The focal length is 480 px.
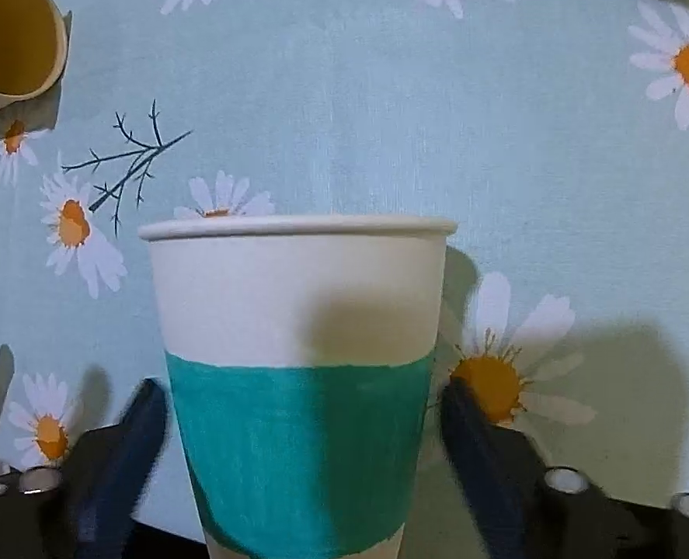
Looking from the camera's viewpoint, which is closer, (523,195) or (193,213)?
(523,195)

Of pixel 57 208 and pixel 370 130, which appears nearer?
pixel 370 130

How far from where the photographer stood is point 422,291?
0.09 m

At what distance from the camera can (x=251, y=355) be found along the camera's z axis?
0.275 feet

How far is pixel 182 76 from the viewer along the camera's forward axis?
170 mm

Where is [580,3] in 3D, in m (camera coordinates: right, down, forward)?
(0.085, -0.094, 0.131)

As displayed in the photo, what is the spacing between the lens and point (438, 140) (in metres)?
0.14

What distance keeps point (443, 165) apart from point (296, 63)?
6.5cm

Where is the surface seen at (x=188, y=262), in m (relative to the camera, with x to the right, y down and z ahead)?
(-0.029, -0.003, 0.084)

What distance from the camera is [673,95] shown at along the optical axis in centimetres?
12.2

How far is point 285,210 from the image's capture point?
0.511 feet

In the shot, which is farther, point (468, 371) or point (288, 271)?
point (468, 371)

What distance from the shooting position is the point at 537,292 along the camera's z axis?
134 millimetres

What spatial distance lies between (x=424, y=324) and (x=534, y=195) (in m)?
0.07

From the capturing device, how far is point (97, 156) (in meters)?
0.18

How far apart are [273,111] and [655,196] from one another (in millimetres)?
131

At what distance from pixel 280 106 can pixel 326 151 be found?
0.082ft
